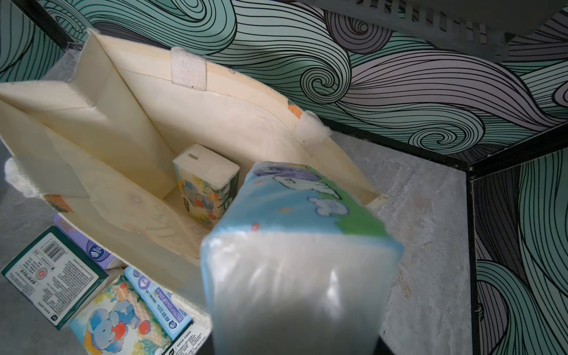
Q1. Estimate the distance that separates the surface at <70, 286> and the surface at <90, 282>.
A) 0.290 meters
B) 0.060 meters
C) 0.132 meters
D) 0.027 meters
A1. D

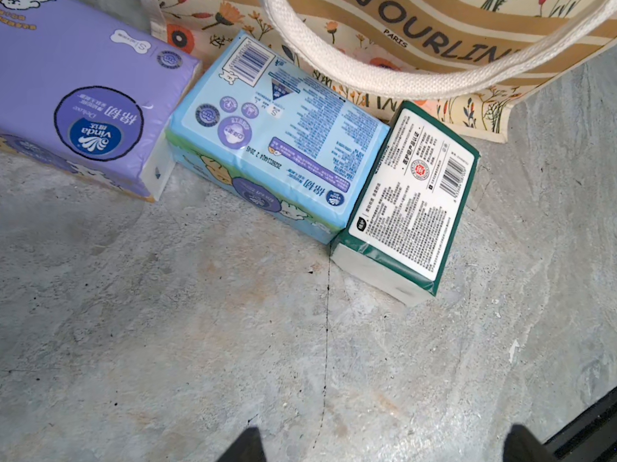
Q2. Estimate the distance that separates the surface at <73, 59> and the surface at <277, 314>.
A) 0.371 meters
B) 0.208 meters
A2. B

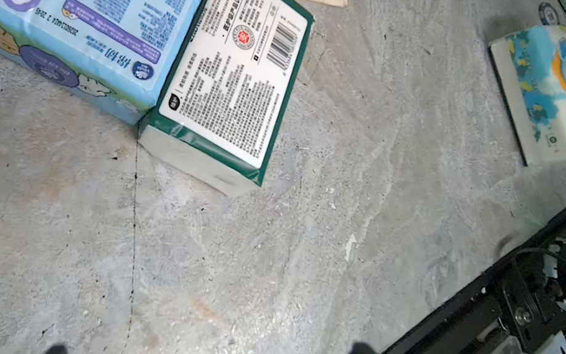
Q3. Estimate the distance that separates the surface at <532, 270> and the surface at <470, 81>.
A) 0.562 meters
B) 0.195 meters
C) 0.331 meters
A3. B

